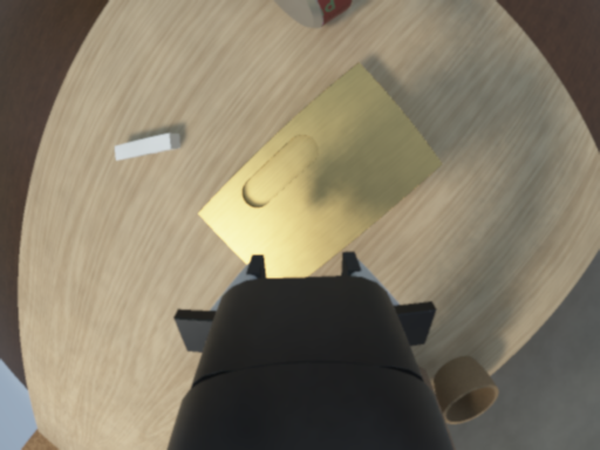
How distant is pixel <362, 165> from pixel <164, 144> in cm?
15.7

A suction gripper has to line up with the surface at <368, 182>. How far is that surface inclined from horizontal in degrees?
0

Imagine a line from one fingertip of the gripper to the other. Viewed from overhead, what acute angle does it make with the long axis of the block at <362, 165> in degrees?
41

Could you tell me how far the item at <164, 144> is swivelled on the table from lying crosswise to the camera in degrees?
4

